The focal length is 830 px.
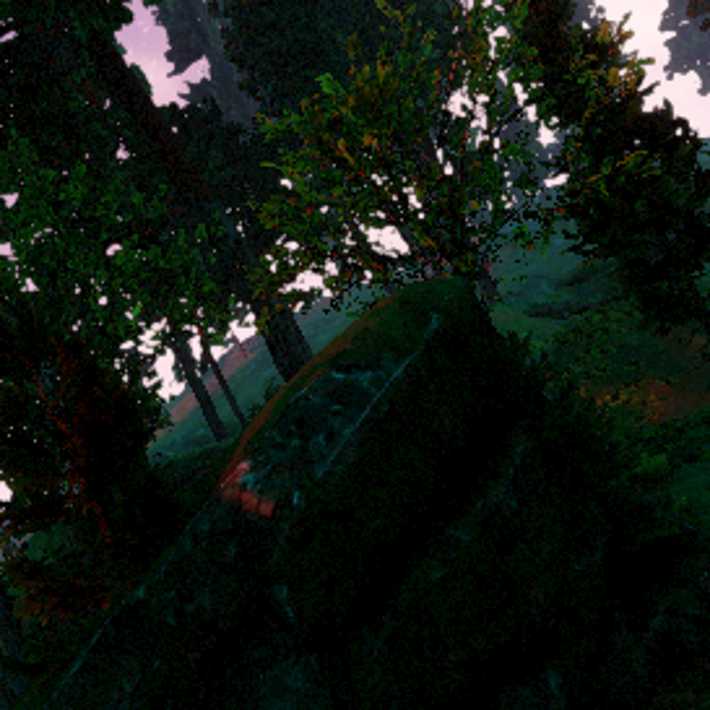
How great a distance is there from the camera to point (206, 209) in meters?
32.3

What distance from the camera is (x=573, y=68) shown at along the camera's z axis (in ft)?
64.5

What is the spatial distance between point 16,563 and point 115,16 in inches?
985

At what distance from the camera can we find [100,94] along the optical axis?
51.5 meters

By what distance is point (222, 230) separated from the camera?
30.0m

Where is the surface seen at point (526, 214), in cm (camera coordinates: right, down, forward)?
(336, -276, 1956)

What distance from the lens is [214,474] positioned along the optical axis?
8541 mm

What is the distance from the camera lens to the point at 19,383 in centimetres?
910

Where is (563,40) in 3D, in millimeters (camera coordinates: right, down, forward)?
(5954, -9398, 30018)

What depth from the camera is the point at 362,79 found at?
19720 mm

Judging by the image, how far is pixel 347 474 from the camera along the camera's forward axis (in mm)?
7270

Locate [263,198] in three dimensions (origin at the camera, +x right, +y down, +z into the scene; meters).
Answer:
(-6.67, -10.14, 58.72)

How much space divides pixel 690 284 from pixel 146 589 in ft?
85.6

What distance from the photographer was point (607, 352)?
34573 mm
